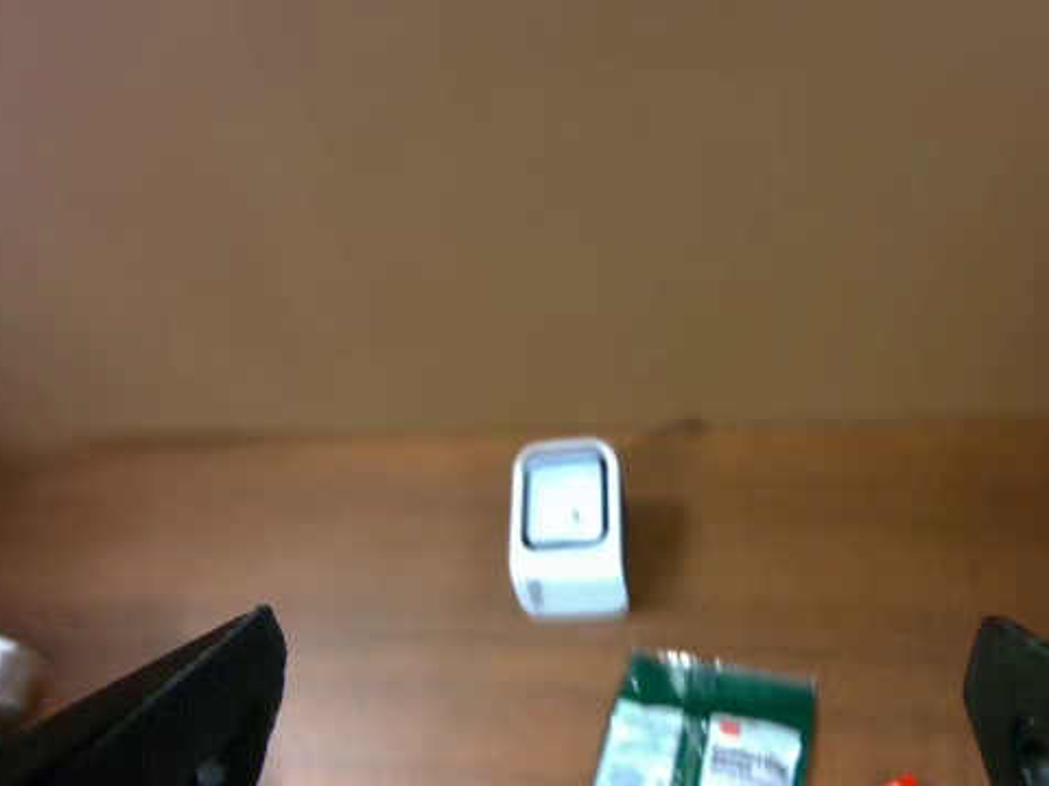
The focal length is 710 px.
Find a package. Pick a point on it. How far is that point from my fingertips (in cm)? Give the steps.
Where the fingertips would meet: at (623, 650), depth ≈ 9.5 cm
Package: at (711, 723), depth ≈ 49.8 cm
Forward = object depth − fingertip depth = 49.8 − 9.5 = 40.3 cm
Right of the fingertips ≈ 6.1 cm
Down from the fingertips ≈ 20.0 cm
Total distance = √(forward² + right² + down²) = √(40.3² + 6.1² + 20.0²) = 45.4 cm
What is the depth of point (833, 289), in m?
0.582
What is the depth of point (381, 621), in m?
0.614
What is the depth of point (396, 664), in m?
0.581
